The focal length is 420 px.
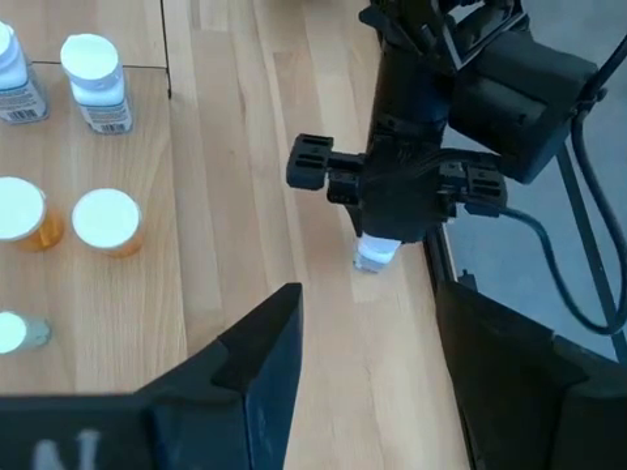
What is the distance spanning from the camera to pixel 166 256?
0.383 meters

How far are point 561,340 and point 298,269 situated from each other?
0.392m

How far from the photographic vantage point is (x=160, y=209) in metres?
0.390

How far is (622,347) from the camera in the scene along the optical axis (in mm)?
1564

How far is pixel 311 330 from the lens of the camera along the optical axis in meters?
0.448

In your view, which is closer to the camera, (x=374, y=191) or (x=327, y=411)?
(x=374, y=191)

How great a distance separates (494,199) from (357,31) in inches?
13.20

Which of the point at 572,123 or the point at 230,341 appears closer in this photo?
the point at 230,341

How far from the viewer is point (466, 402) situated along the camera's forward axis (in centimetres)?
8.8

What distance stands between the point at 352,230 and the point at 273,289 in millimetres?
112

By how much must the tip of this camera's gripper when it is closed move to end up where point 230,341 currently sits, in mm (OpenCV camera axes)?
(-29, 0, -35)

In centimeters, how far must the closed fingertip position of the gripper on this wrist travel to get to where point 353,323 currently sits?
36.2

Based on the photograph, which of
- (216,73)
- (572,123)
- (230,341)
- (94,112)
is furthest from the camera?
(216,73)

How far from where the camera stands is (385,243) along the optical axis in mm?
399

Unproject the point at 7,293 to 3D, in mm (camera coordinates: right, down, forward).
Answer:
(-245, 46, 345)

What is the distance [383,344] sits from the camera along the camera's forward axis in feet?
1.524

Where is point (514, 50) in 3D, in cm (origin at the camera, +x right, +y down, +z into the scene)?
(11.3, -10.4, 23.2)

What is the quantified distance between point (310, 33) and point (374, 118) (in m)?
0.282

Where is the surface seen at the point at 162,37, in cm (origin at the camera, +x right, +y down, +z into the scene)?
(-16.8, -22.2, 47.7)

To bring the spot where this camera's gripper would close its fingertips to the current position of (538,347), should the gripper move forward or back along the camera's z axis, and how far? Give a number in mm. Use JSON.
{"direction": "back", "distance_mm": 40}

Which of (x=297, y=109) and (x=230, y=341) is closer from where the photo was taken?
(x=230, y=341)

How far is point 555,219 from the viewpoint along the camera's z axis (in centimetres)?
161.3

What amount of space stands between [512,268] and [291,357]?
1.598 m

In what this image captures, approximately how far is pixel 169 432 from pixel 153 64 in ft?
1.648

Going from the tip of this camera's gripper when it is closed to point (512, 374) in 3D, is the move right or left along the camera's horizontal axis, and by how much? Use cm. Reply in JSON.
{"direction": "right", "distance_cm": 1.9}

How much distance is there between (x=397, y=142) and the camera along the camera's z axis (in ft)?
0.983

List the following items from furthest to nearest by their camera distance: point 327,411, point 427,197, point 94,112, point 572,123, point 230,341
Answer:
point 327,411 > point 94,112 > point 427,197 > point 572,123 > point 230,341
